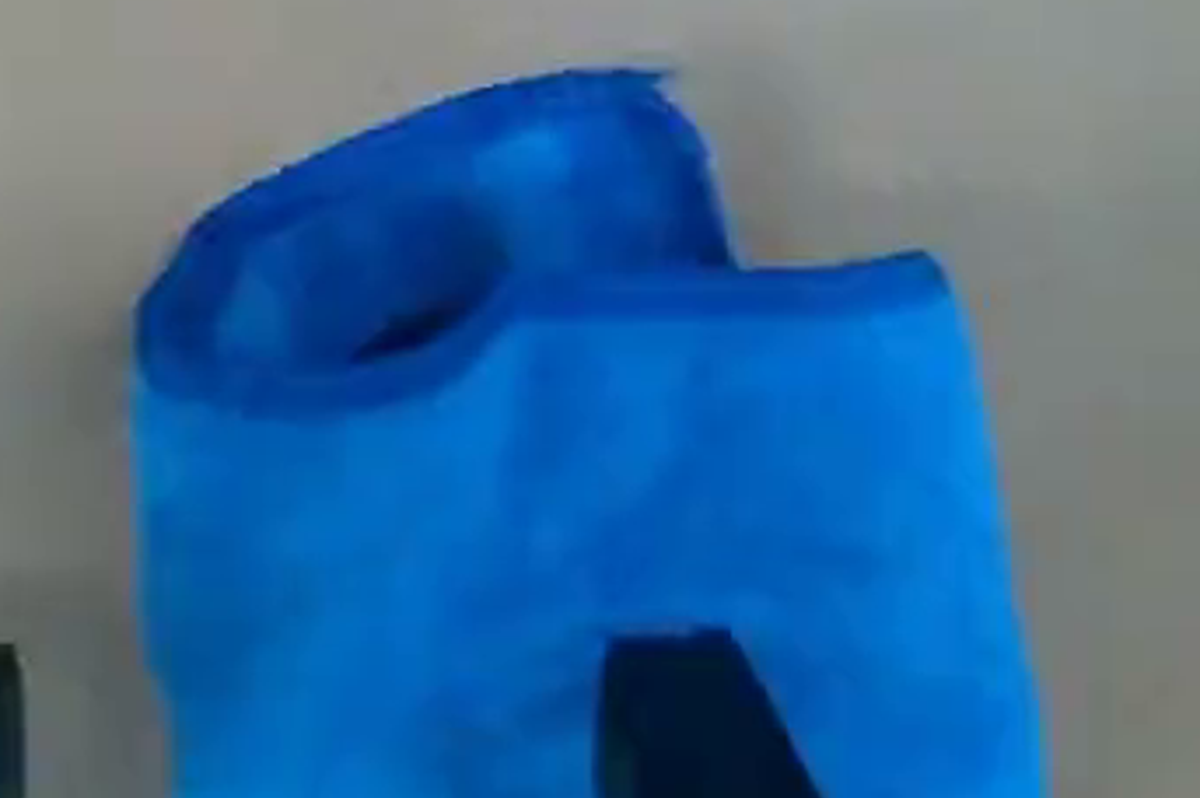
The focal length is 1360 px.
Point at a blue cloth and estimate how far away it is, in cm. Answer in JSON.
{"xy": [484, 418], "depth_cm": 15.6}
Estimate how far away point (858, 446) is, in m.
0.157
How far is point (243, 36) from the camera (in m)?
0.186
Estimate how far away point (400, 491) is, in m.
0.157
